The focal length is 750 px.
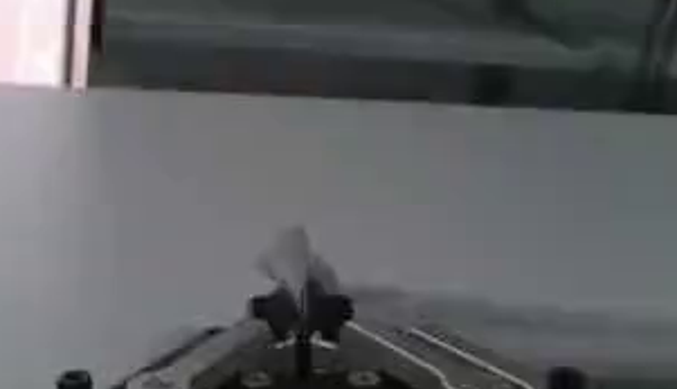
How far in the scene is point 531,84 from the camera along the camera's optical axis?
165.0cm

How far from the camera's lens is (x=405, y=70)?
5.413ft

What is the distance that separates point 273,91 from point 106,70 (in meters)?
0.35

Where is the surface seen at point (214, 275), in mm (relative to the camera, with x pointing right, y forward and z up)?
(-61, 359, -39)

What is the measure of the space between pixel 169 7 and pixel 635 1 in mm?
1167

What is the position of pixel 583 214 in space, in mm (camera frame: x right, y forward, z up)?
(159, 515, -12)

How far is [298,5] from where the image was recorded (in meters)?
1.30

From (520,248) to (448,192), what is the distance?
74mm

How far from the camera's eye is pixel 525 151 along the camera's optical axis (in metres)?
0.62

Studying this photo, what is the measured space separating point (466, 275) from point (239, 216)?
0.13m

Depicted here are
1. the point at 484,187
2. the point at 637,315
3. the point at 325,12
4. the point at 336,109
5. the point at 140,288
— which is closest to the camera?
the point at 140,288

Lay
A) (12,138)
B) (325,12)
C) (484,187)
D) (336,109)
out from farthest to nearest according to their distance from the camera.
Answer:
(325,12), (336,109), (484,187), (12,138)

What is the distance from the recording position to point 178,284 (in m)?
0.35

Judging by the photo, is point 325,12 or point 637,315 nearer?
point 637,315

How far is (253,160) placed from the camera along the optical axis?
494 millimetres

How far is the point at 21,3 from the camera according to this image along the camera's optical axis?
1.51 meters

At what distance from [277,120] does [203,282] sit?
0.805 ft

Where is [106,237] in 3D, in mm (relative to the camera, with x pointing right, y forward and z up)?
(-119, 372, -22)

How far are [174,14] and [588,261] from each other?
84.5 centimetres

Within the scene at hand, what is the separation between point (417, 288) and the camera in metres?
0.39

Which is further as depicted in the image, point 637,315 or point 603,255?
point 603,255

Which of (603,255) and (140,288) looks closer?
(140,288)

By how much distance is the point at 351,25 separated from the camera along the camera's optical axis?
4.049 feet
